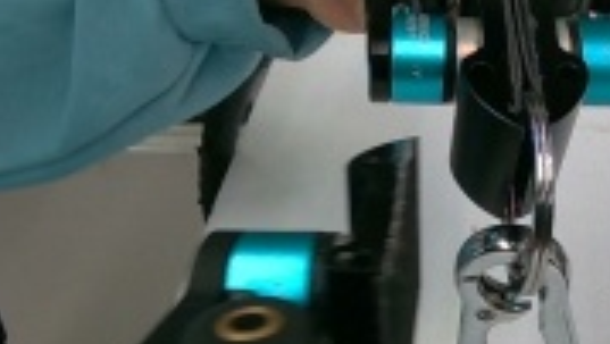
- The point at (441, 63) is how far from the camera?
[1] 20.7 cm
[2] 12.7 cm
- [2] 12.7 cm
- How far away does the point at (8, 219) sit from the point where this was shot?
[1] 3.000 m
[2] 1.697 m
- [2] 1.697 m
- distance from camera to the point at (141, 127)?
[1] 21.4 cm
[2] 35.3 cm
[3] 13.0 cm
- [2] 35.3 cm
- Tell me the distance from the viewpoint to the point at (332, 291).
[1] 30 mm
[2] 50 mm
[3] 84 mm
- [3] 84 mm
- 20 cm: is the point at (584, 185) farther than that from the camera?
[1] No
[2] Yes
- [2] Yes
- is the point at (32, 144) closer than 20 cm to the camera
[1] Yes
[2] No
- [2] No
